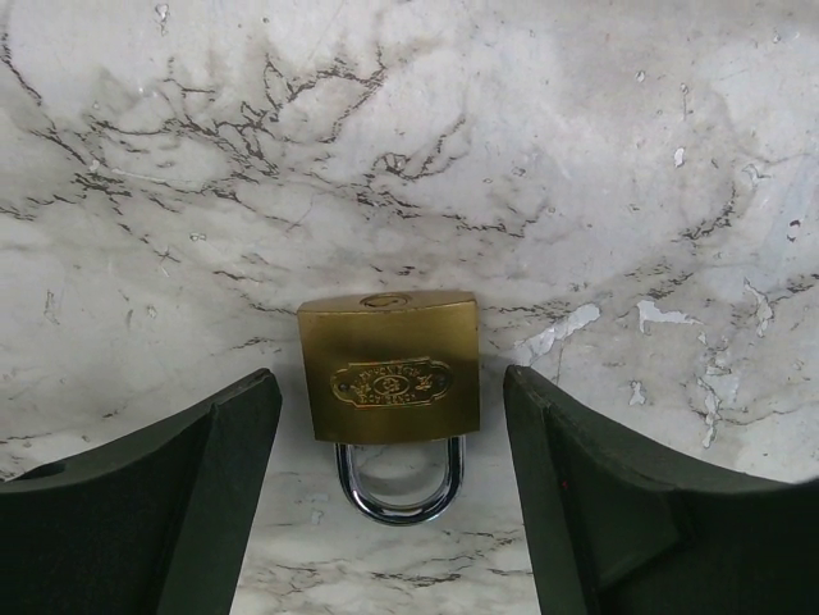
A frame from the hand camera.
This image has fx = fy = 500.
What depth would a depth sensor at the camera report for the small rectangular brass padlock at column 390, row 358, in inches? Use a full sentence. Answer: The small rectangular brass padlock at column 390, row 358 appears at a camera distance of 5.3 in.
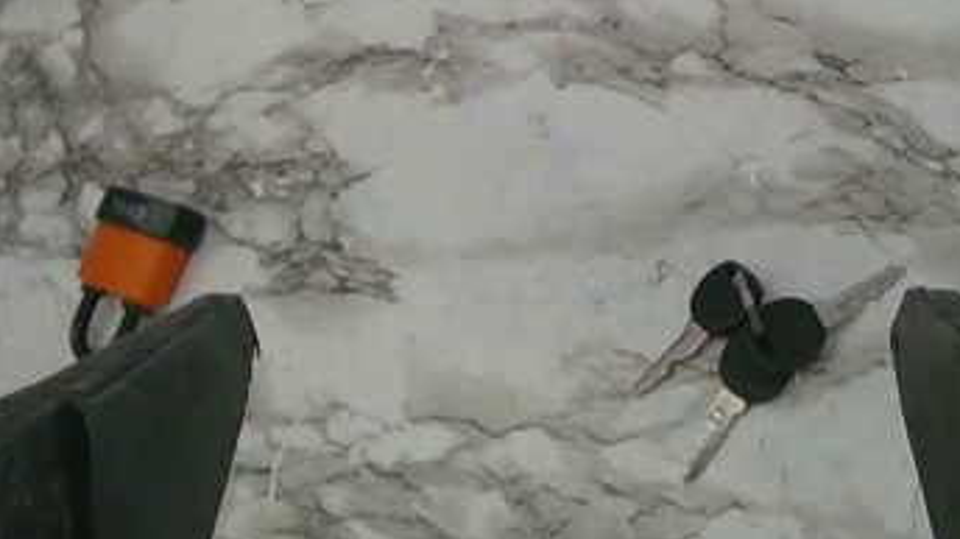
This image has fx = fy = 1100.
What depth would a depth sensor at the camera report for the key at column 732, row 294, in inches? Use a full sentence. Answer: The key at column 732, row 294 appears at a camera distance of 13.9 in.
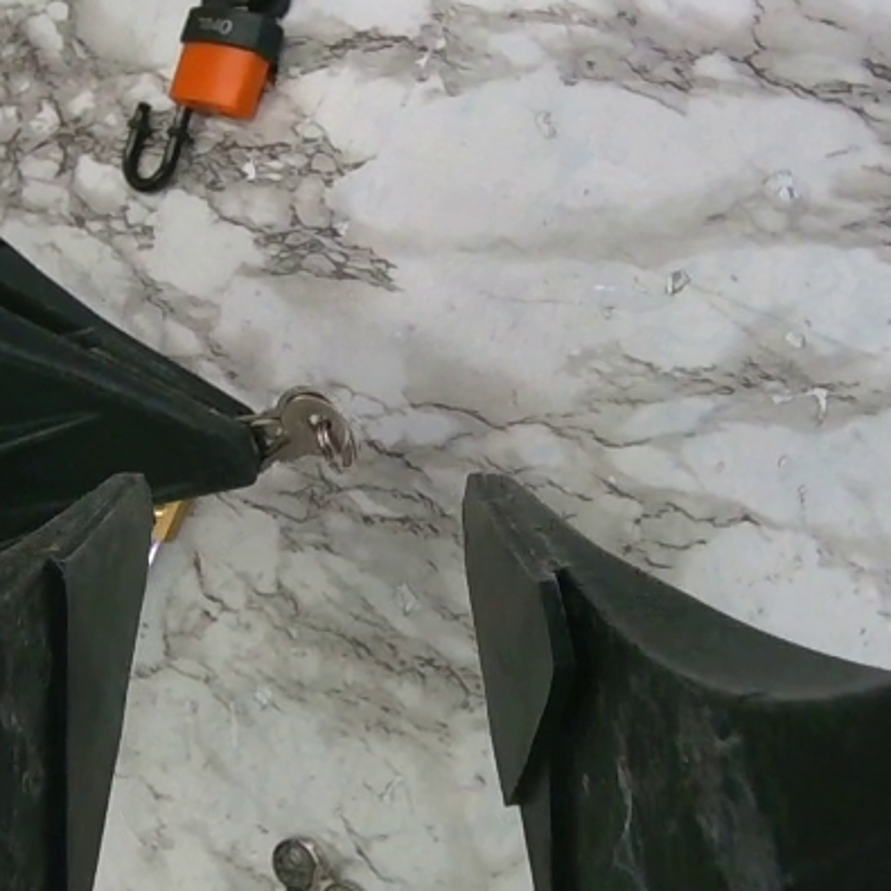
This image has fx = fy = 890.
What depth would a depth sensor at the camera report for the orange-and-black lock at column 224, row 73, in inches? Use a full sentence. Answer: The orange-and-black lock at column 224, row 73 appears at a camera distance of 14.8 in.
